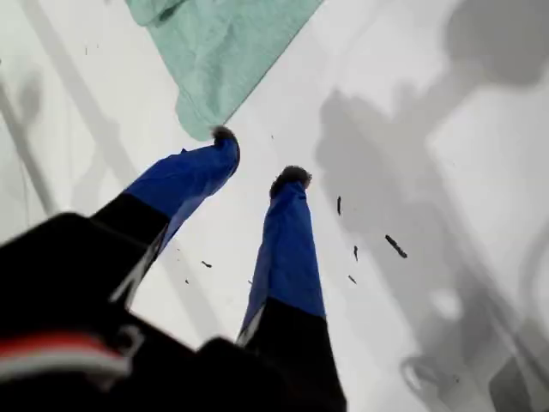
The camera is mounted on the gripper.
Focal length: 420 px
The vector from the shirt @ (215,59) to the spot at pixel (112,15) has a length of five inches.
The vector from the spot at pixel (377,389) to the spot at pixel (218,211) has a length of six inches.
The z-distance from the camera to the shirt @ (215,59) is twelve inches.
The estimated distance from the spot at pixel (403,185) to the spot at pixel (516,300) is three inches.
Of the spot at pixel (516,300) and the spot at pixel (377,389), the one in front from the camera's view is the spot at pixel (516,300).
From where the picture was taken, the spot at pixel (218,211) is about thirteen inches away.
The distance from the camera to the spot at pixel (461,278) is nine inches.
